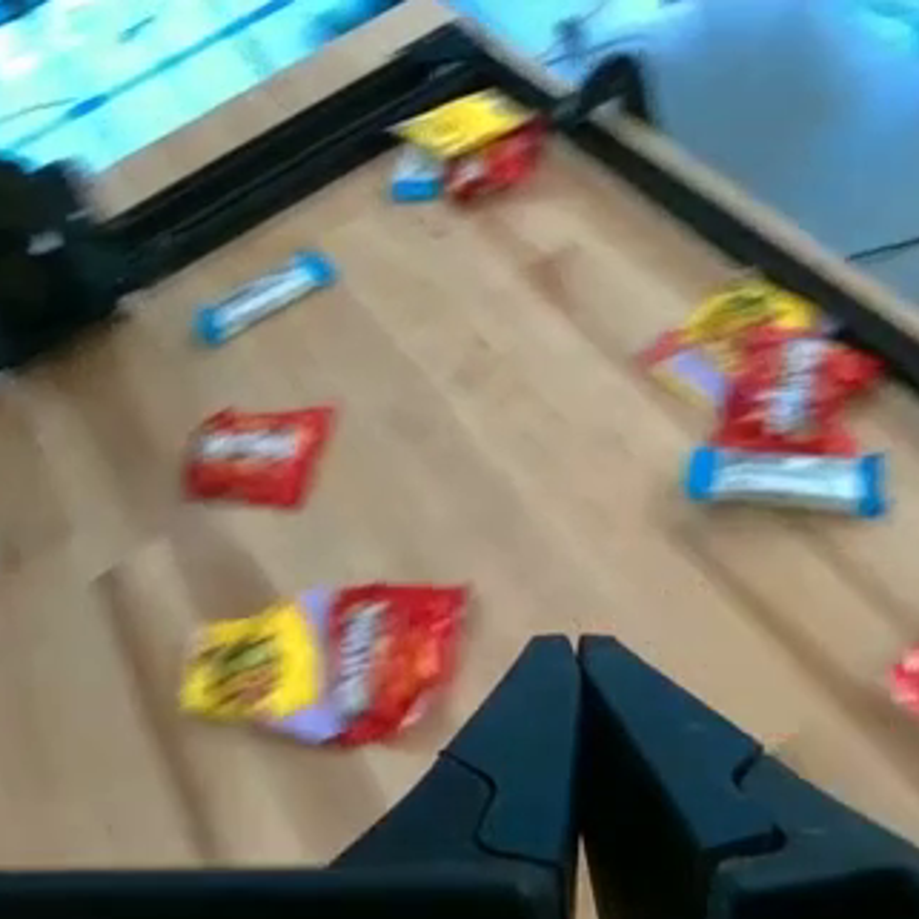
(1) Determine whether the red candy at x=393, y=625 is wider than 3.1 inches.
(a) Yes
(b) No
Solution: b
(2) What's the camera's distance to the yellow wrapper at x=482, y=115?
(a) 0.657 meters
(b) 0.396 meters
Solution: a
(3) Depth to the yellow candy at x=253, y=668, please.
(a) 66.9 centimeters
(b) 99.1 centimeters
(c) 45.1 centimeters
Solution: c
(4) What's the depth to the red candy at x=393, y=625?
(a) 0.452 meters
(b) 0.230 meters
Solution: a
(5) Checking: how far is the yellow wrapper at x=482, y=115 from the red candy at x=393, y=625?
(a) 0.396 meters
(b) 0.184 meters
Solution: a
